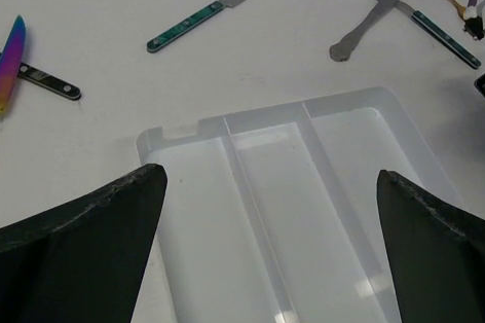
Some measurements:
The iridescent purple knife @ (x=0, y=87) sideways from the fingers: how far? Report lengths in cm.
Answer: Best guess: 25.1cm left.
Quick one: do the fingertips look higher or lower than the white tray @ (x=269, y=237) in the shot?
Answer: In the shot, the fingertips appear higher than the white tray @ (x=269, y=237).
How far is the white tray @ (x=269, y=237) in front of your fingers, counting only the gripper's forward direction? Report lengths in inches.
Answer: Roughly 2.6in.
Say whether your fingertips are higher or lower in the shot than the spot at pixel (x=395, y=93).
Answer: The fingertips are lower in the shot.
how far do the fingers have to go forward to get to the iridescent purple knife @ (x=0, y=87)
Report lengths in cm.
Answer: Something like 17.5cm.
